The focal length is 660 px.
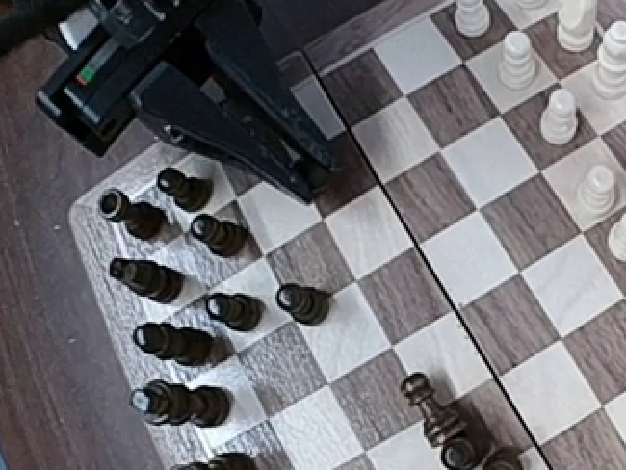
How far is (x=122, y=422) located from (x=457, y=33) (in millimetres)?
244

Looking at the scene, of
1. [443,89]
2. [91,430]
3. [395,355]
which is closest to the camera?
[395,355]

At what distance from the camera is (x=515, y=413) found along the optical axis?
230 mm

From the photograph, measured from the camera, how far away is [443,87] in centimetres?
27.4

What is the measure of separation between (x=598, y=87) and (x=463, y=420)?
0.477 ft

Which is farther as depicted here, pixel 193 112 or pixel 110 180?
pixel 110 180

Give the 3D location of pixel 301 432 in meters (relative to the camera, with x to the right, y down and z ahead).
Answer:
(-0.006, 0.079, 0.255)

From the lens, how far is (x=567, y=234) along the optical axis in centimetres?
24.1

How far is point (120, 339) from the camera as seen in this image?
29.2cm

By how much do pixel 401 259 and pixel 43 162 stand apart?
232 millimetres

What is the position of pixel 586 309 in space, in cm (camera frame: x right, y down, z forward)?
(10.3, 2.8, 23.2)

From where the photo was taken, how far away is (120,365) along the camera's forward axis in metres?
0.317

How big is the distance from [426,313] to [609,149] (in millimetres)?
100

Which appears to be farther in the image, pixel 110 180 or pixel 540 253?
pixel 110 180

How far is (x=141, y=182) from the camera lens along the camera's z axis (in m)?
0.310

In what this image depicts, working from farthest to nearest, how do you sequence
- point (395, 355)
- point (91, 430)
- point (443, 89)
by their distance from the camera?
point (91, 430) → point (443, 89) → point (395, 355)

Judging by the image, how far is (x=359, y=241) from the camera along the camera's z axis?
0.267 meters

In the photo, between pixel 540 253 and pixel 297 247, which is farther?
pixel 297 247

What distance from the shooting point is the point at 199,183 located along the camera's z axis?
29.1 centimetres

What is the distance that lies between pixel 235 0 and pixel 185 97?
0.132 feet

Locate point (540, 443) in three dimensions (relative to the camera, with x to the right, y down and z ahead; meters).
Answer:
(0.083, 0.078, 0.224)

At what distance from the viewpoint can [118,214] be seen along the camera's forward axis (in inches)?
10.78

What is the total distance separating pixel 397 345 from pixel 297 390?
0.045 m
